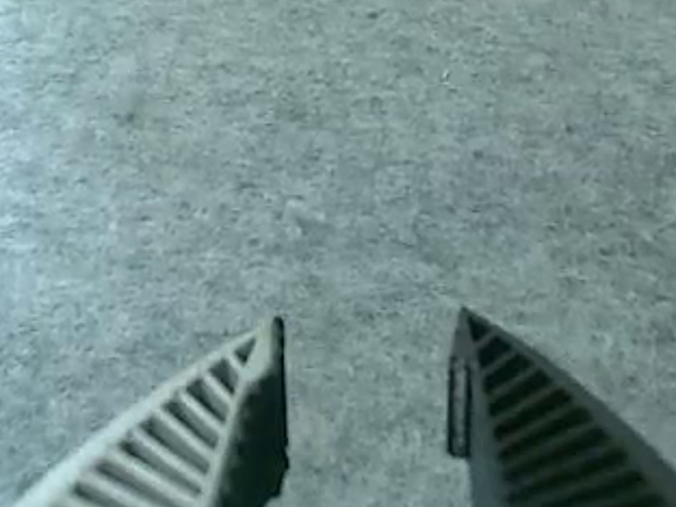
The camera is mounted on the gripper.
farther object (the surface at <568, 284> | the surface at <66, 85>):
the surface at <66, 85>
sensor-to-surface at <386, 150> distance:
0.348 meters
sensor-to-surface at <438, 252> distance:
0.317 meters
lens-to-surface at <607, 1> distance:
0.416 meters
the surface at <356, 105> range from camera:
0.365 meters
